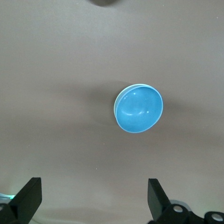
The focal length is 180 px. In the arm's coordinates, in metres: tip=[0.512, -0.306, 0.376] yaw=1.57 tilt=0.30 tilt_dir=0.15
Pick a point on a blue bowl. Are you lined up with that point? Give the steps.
Blue bowl: pixel (139, 108)
Where the gripper would land: (96, 86)
Error right in the picture ≈ 0.124 m
Error up in the picture ≈ -0.067 m
Picture right, in the arm's axes = (cos(yaw), sin(yaw)) = (cos(1.57), sin(1.57)) = (0.001, 1.000)
Picture up, in the arm's axes = (-sin(yaw), cos(yaw)) = (-1.000, 0.001)
Move = error right × picture right + error up × picture up = 0.124 × (0.001, 1.000) + (-0.067) × (-1.000, 0.001) = (0.067, 0.124) m
Target = tip + move = (0.512, -0.306) + (0.067, 0.124) = (0.579, -0.182) m
Length of the move = √(0.067² + 0.124²) = 0.141 m
Lined up (within 0.02 m)? 0.141 ≥ 0.02, so no
